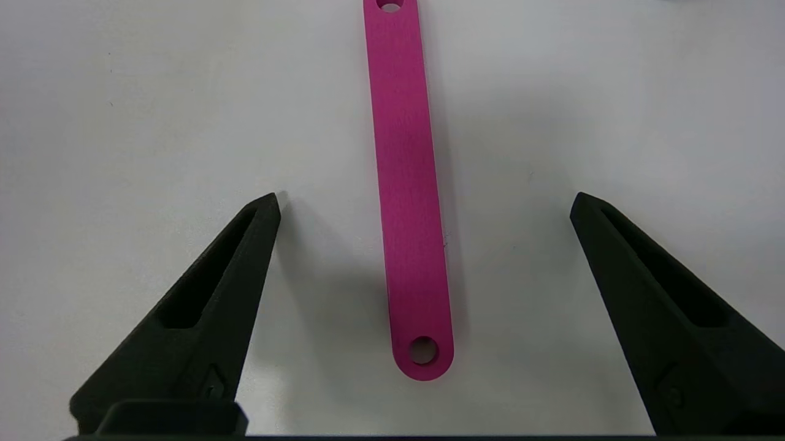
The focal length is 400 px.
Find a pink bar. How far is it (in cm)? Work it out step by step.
Pixel: (418, 293)
Edge pixels: (379, 191), (437, 186)
Apparent size = √((437 - 379)² + (191 - 186)²) = 58 px
Actual size ≈ 1.8 cm
Distance from the camera = focal length × actual size / apparent size = 400 × 1.8 / 58 = 12.4 cm
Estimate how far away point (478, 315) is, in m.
0.127
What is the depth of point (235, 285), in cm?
9.2
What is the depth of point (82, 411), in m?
0.064
